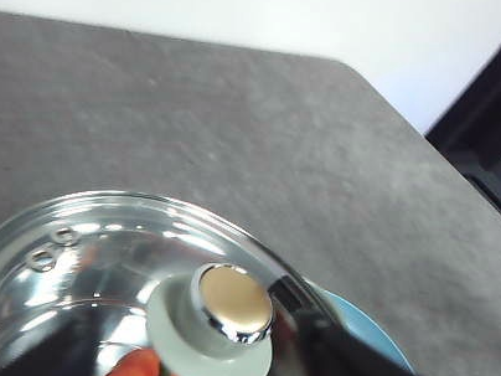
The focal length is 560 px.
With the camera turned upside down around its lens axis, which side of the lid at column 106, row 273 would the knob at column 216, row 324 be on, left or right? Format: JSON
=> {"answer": "left"}
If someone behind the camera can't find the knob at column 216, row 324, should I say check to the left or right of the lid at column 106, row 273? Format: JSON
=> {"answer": "right"}
